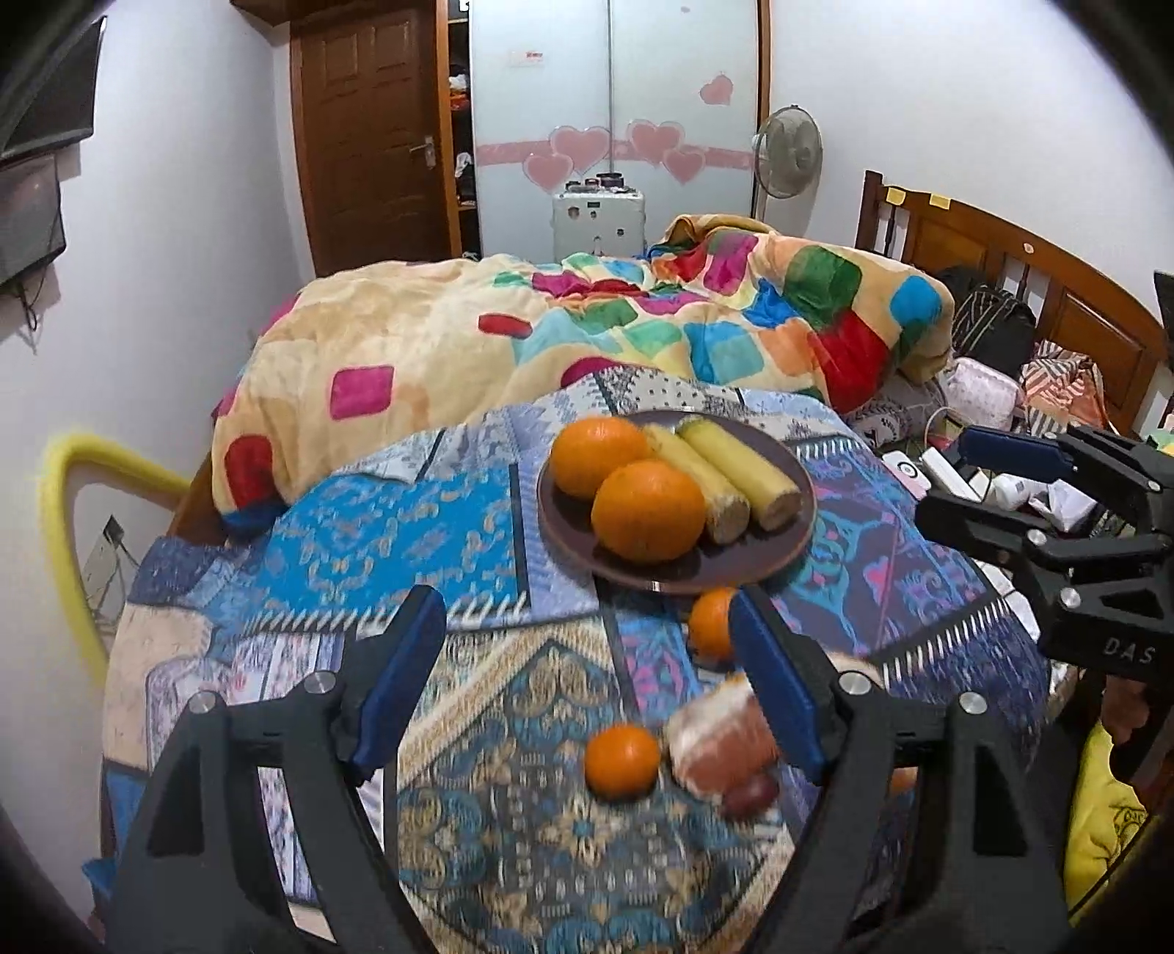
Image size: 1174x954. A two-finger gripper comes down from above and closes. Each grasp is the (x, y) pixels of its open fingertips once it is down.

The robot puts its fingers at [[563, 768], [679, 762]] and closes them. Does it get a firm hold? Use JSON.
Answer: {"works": true}

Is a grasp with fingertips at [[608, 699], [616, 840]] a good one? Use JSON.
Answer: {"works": true}

